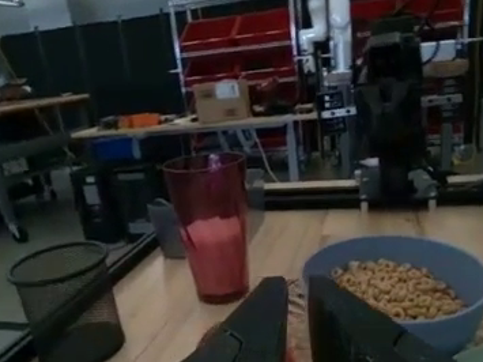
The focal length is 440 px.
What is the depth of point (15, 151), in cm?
356.3
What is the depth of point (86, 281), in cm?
40.2
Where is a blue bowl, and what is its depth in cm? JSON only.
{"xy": [456, 267], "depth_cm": 38.7}
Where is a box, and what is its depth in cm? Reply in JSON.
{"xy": [221, 95], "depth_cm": 290.2}
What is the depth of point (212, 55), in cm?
465.3
